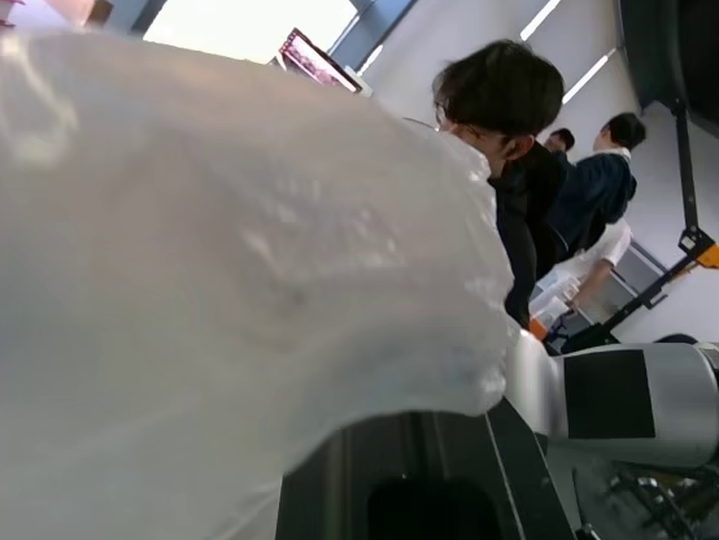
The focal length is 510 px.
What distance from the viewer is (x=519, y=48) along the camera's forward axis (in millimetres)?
885

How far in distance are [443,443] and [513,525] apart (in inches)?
0.47

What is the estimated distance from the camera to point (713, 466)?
263 millimetres

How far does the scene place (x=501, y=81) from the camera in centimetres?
87.6

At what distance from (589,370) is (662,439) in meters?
0.046

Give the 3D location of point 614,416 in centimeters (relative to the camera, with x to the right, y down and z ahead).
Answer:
(13.1, 7.5, 26.3)

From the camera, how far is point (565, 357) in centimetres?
28.4

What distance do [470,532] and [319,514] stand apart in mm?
17

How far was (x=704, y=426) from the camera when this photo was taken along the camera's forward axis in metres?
0.254

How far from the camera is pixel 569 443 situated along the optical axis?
26.7cm

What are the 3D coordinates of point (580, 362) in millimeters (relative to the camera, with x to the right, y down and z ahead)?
(120, 51, 279)

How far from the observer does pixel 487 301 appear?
2.98 inches

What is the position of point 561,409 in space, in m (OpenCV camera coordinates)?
(0.107, 0.074, 0.271)

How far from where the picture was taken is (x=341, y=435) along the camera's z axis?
0.214 feet

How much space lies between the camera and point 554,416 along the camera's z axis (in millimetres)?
270
